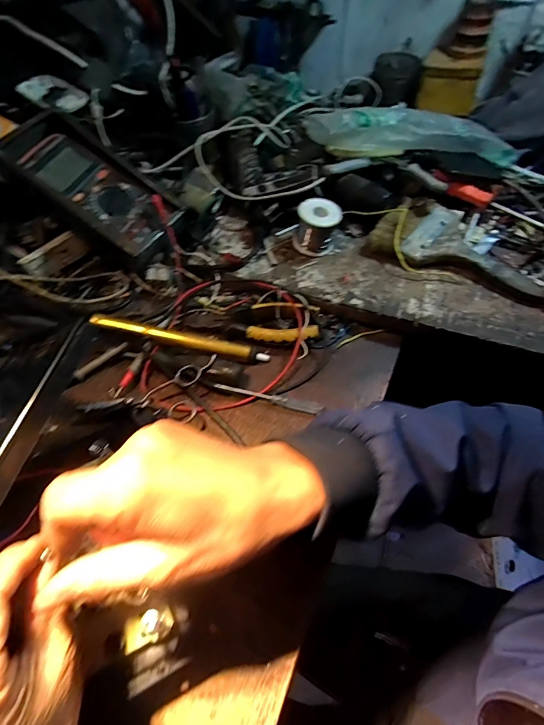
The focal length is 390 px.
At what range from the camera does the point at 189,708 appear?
0.264 meters

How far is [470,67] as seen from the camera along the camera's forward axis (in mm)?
724

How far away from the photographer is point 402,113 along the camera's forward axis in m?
0.516

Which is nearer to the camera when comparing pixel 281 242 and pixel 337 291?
pixel 337 291

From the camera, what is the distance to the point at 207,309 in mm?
483

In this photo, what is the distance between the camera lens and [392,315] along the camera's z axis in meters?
0.447

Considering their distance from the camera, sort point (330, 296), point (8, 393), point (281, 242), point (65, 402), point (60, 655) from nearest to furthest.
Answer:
point (60, 655) < point (8, 393) < point (65, 402) < point (330, 296) < point (281, 242)

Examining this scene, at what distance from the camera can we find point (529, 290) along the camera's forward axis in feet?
1.463

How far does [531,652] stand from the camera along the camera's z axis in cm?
25.5

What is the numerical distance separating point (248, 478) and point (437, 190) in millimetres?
471

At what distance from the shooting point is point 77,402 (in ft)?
1.353

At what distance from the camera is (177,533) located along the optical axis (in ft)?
0.621

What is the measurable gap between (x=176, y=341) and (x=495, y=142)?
542 millimetres

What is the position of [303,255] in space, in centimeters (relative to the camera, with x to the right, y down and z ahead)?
(4.1, -14.0, 50.6)

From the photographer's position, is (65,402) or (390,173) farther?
(390,173)

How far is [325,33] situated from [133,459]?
93.8 cm

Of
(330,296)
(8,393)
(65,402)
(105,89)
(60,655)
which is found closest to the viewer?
(60,655)

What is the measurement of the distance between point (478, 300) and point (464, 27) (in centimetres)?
66.2

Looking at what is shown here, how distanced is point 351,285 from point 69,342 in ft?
1.075

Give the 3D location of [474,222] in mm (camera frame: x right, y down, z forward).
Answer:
(270, -186, 515)

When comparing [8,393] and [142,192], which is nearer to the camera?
[8,393]

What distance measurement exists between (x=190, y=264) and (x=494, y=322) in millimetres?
371

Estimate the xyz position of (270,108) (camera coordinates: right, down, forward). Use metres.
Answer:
(-0.003, -0.444, 0.674)
